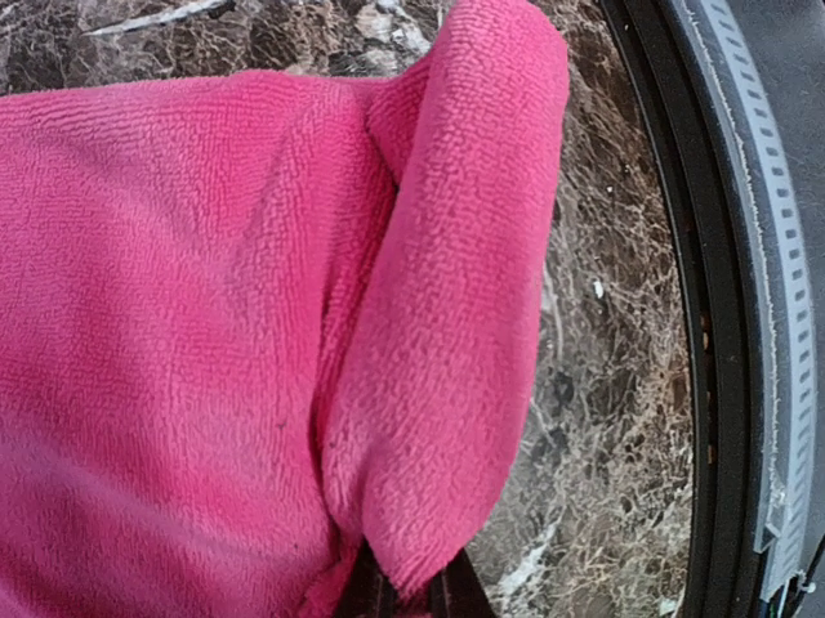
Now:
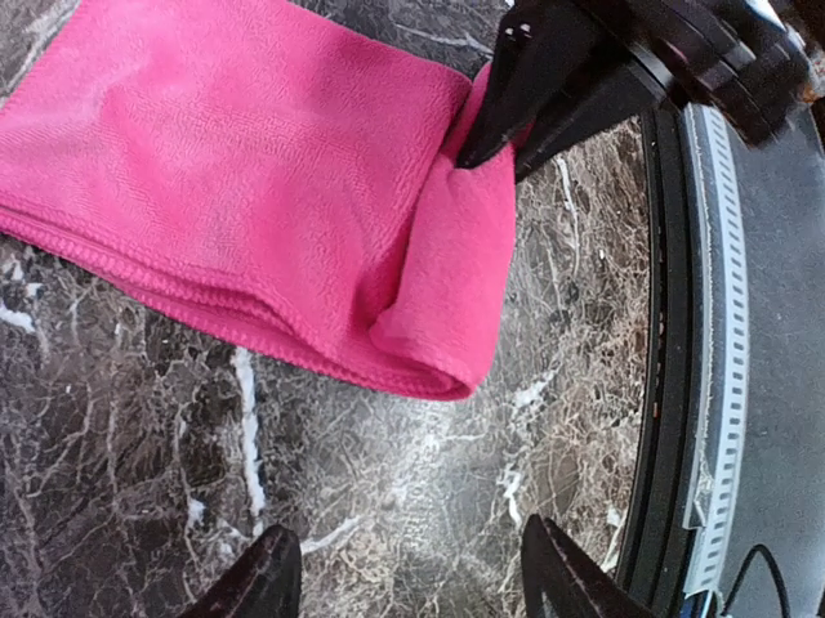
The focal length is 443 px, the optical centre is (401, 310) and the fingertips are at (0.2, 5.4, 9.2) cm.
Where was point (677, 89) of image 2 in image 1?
out of view
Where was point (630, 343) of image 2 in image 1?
[667, 403]
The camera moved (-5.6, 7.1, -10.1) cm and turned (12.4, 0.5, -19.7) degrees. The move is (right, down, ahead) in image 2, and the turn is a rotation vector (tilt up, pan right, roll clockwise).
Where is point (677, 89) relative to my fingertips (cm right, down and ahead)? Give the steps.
In image 1: out of view, so can't triangulate
Depth by eye ≈ 13.6 cm
Right of the camera ≈ 10.9 cm
Down from the camera ≈ -8.7 cm
Offset = (right, down, depth) − fingertips = (10.9, -8.7, 13.6) − (0.2, 5.4, 9.2) = (10.7, -14.1, 4.4) cm
Is that point where the fingertips would close? no
